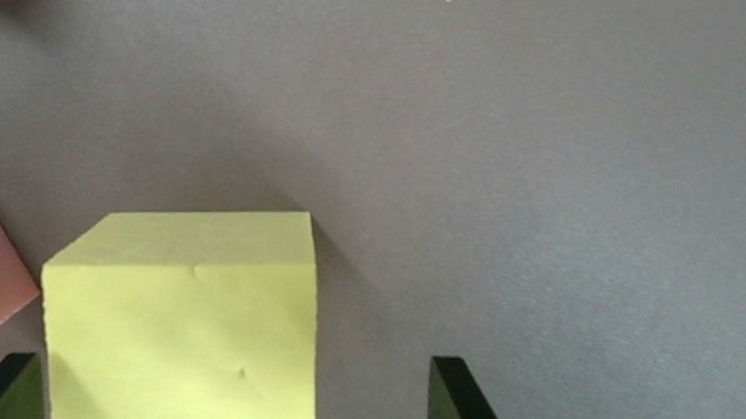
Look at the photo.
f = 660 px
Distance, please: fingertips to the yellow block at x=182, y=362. 2.3 centimetres
